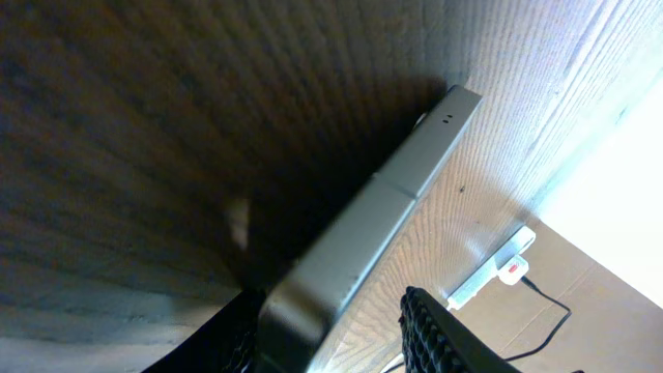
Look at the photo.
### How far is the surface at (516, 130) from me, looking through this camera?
Depth: 6.4 inches.

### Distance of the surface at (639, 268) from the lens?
It's roughly 32.7 inches from the lens.

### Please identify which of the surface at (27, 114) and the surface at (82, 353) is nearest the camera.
The surface at (27, 114) is closest.

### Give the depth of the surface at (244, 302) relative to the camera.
The surface at (244, 302) sits about 3.2 inches away.

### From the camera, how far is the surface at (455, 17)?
Estimated at 2.7 inches.

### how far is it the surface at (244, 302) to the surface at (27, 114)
That's roughly 2.4 inches.

